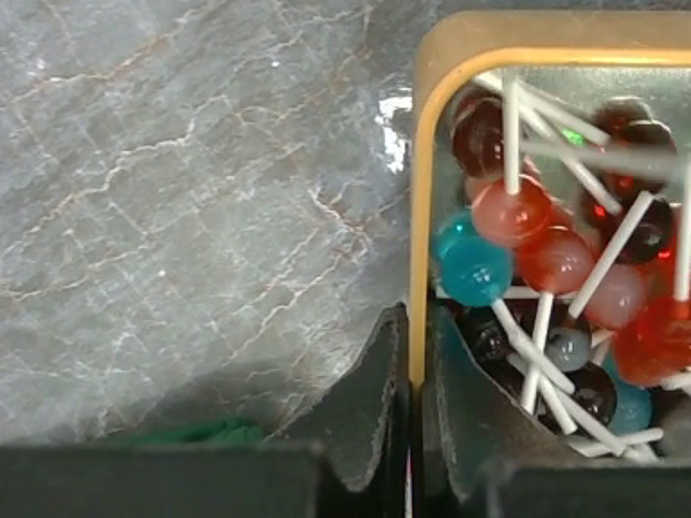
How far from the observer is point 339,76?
176 mm

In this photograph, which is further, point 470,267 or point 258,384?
point 258,384

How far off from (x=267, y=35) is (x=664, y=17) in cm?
9.4

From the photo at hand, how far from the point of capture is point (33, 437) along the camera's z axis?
0.751 ft

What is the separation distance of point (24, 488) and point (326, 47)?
15.3cm

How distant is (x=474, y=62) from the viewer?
0.109 meters

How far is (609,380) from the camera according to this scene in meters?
0.165

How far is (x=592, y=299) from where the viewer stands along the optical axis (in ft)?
0.523

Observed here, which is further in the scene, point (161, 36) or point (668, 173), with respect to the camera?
point (161, 36)

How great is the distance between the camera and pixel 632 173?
0.152 m

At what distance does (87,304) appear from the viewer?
21.0 centimetres

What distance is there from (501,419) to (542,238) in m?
0.077

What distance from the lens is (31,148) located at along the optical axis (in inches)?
7.81

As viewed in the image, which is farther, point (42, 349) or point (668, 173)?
point (42, 349)

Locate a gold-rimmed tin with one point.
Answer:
(427, 162)

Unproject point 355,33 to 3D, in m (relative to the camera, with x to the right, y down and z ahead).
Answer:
(0.003, -0.055, 0.172)

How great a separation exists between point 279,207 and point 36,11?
3.09 inches

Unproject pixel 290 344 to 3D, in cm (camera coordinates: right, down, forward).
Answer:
(-1.5, 2.4, 20.2)
